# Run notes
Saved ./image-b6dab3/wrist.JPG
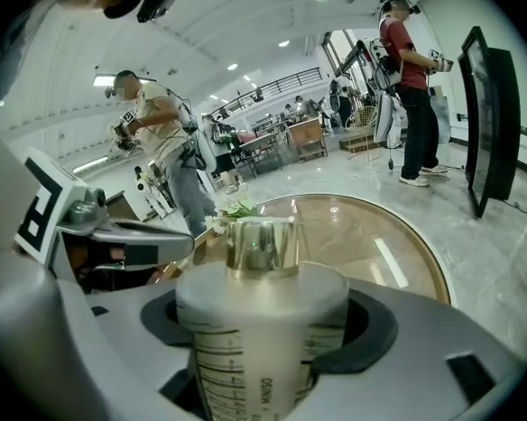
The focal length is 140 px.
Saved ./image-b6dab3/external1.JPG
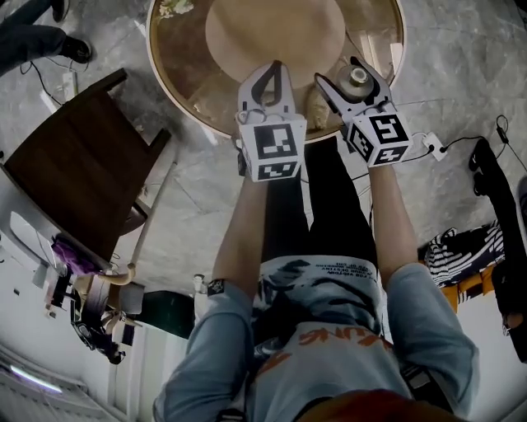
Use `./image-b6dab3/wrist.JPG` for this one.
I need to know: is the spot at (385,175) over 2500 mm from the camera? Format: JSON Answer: {"estimate": false}
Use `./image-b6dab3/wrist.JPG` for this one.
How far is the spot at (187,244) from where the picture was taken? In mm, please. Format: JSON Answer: {"estimate_mm": 146}
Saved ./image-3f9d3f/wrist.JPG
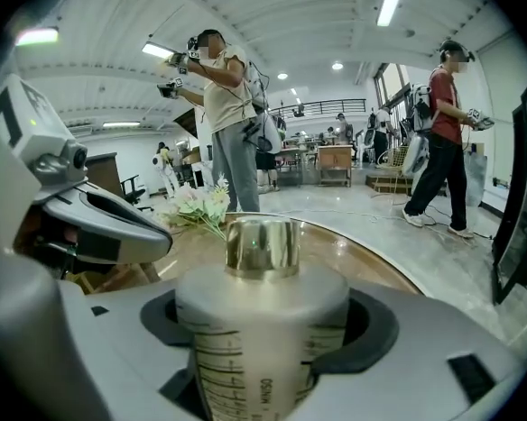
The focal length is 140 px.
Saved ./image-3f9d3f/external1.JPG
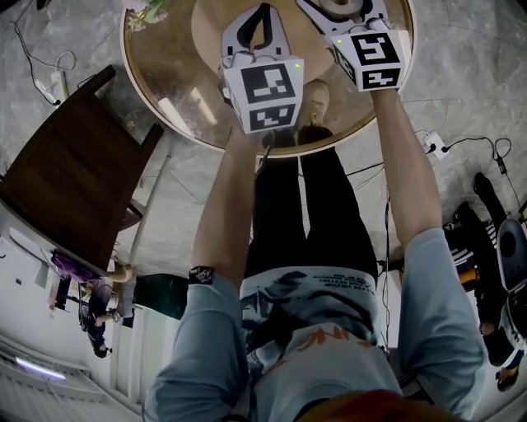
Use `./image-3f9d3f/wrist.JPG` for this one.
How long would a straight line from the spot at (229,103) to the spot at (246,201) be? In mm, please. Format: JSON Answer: {"estimate_mm": 708}
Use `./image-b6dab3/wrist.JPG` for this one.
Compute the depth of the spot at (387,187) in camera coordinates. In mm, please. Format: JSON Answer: {"estimate_mm": 911}
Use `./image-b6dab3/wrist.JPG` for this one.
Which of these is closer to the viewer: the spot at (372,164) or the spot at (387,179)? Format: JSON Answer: {"estimate": "spot at (387,179)"}
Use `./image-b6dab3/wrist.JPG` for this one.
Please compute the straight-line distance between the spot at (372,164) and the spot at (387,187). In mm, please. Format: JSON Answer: {"estimate_mm": 667}
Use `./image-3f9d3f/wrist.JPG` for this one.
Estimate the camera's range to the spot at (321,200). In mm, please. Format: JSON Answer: {"estimate_mm": 1708}
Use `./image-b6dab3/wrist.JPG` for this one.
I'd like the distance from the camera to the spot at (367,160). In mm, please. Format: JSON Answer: {"estimate_mm": 1513}
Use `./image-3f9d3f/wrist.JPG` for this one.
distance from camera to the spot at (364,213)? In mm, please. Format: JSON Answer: {"estimate_mm": 1192}
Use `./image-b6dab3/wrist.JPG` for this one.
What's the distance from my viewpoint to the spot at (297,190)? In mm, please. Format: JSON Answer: {"estimate_mm": 1575}
